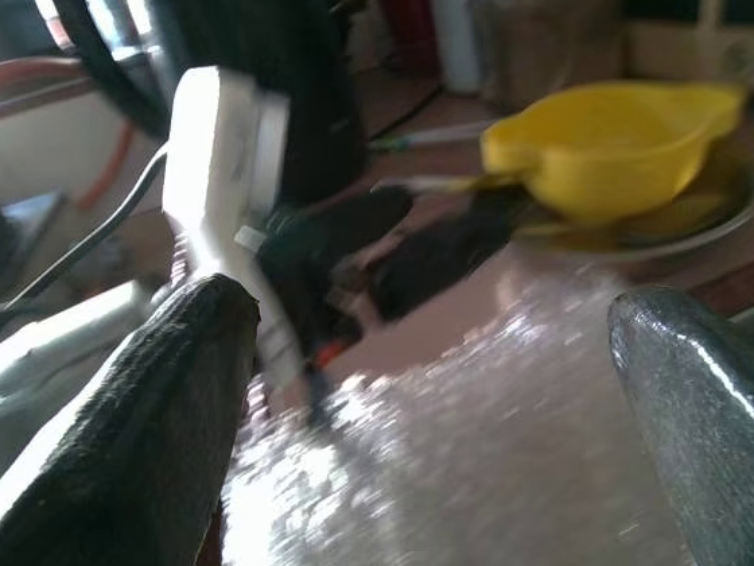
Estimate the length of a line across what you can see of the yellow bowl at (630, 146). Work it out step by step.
Physical size ≈ 13.1 cm
Endpoints: (498, 173), (735, 126)
Apparent size = √((735 - 498)² + (173 - 126)²) = 242 px
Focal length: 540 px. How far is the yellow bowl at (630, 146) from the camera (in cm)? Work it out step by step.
Distance = focal length × physical size / apparent size = 540 × 13.1 / 242 = 29.2 cm
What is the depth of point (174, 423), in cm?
6.5
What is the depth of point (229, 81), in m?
0.17
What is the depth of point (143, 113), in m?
0.38
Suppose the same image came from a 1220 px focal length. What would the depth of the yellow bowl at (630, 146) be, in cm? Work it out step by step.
Distance = focal length × physical size / apparent size = 1220 × 13.1 / 242 = 66.0 cm
